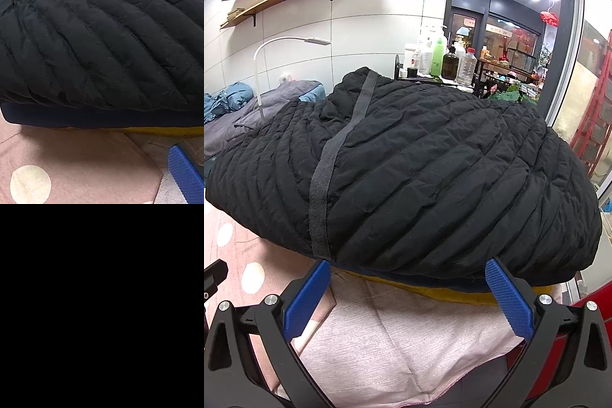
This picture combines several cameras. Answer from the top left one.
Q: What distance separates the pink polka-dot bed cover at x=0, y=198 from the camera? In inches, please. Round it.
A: Around 11 in.
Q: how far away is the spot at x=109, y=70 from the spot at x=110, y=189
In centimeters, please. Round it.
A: Around 20 cm.
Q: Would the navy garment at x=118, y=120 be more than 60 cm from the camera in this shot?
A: No.
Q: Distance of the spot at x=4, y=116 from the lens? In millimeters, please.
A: Around 296 mm.
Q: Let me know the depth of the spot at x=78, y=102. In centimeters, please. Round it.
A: Around 18 cm.
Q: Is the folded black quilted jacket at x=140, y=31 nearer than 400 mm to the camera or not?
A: Yes.
